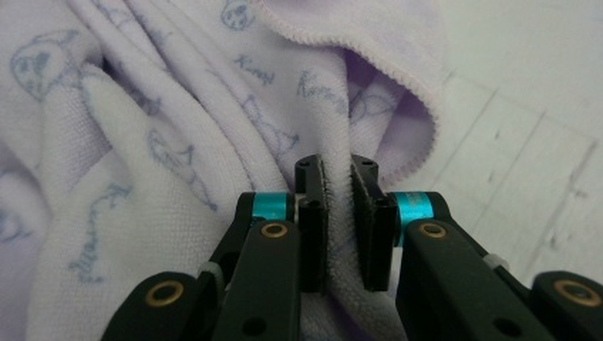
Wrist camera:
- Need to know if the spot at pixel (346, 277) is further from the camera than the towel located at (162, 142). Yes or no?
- No
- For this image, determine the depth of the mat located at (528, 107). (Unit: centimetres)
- 12.6 cm
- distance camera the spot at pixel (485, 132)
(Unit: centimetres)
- 12.3 cm
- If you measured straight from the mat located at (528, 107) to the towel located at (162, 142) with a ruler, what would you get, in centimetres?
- 14.4 cm
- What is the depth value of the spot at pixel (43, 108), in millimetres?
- 119 mm
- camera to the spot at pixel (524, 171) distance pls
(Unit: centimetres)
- 11.6 cm
